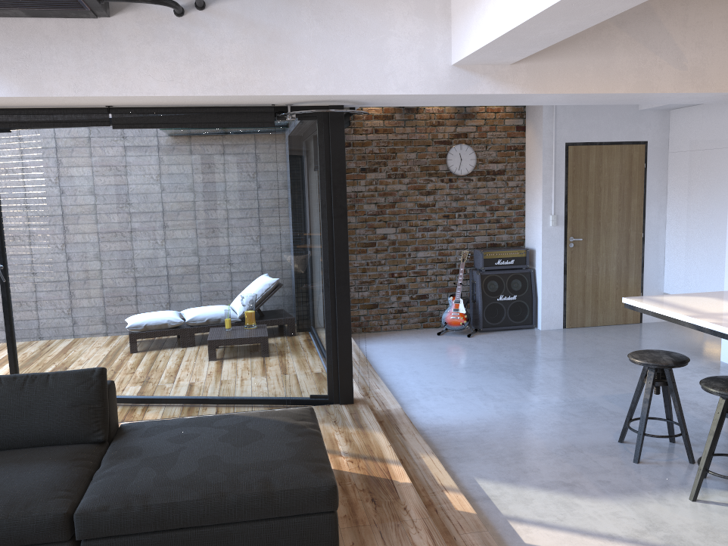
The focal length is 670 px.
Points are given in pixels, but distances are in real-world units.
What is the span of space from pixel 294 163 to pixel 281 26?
0.98 meters

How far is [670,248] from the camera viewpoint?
25.6ft

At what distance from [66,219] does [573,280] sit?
17.8ft

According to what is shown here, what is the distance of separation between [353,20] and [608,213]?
190 inches

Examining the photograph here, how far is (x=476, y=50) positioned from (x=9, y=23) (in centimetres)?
249

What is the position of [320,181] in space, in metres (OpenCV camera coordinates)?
(-0.29, -0.62, 4.54)

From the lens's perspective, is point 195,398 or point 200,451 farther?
point 195,398

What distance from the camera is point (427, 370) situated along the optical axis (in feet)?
20.5

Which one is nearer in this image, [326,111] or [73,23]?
[73,23]

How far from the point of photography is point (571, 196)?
759 cm

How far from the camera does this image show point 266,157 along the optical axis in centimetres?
458

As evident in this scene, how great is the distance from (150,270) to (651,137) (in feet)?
19.1

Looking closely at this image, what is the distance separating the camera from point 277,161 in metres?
4.58

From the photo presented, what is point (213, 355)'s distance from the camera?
15.8 feet

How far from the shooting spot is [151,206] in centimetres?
473

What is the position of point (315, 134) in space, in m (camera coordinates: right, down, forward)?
(-0.32, -0.93, 4.52)

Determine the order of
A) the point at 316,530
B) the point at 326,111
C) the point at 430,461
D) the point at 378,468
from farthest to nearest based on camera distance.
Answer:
the point at 326,111
the point at 430,461
the point at 378,468
the point at 316,530

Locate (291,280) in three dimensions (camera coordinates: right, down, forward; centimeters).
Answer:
(-50, 5, 467)

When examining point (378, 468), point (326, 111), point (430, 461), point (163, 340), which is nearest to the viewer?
point (378, 468)

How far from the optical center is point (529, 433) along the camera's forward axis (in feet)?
15.1

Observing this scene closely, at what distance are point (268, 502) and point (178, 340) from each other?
8.01 feet

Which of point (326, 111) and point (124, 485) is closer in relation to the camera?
point (124, 485)

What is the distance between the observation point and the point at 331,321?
464 cm
